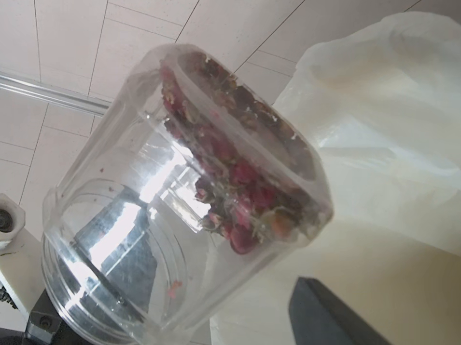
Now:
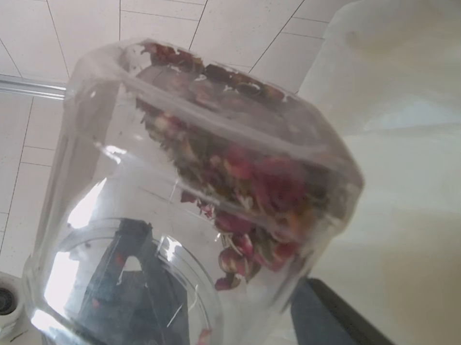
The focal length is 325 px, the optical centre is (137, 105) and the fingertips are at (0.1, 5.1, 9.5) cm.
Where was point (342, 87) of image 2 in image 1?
[305, 109]
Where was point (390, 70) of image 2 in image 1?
[344, 100]
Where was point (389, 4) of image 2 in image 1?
[349, 48]
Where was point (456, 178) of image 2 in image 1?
[380, 195]
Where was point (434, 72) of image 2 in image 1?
[375, 105]
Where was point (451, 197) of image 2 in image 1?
[374, 211]
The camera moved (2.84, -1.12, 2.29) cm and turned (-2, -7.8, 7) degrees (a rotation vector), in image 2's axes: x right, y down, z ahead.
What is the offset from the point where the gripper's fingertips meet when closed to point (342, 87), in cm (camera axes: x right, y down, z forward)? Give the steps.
Same point in image 1: (305, 109)
Lens distortion: small
With the camera's turn undone = (305, 109) rotated by (2, 7.8, -7) degrees = (364, 72)
Shift in x = 364 - 342 = 22 px
Pixels from centre = 364 - 137 = 227 px
Depth = (focal length × move right - pixels from centre × move ahead) / shift = (325 × 2.84 - 227 × 2.29) / 22 = (923 - 519.83) / 22 = 403.17 / 22 = 18.3 cm
Right of the camera = (x - centre x) × depth / focal length = (342 - 137) × 18.3 / 325 = 11.5 cm
Down from the camera = (y - centre y) × depth / focal length = (87 - 105) × 18.3 / 325 = -1.0 cm
Offset = (right, down, depth) - fingertips = (11.5, -1.0, 18.3) - (0.1, 5.1, 9.5) = (11.4, -6.1, 8.8) cm
Between the fingers? no
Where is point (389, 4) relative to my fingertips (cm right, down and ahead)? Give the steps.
Same point in image 1: (349, 48)
Lens distortion: small
With the camera's turn undone = (349, 48) rotated by (2, 7.8, -7) degrees = (410, -2)
Shift in x = 410 - 389 = 21 px
Pixels from centre = 410 - 137 = 273 px
Depth = (focal length × move right - pixels from centre × move ahead) / shift = (325 × 2.84 - 273 × 2.29) / 21 = (923 - 625.17) / 21 = 297.83 / 21 = 14.2 cm
Right of the camera ≈ 11.1 cm
Down from the camera ≈ -4.2 cm
Offset = (right, down, depth) - fingertips = (11.1, -4.2, 14.2) - (0.1, 5.1, 9.5) = (11.0, -9.3, 4.7) cm
Between the fingers? no
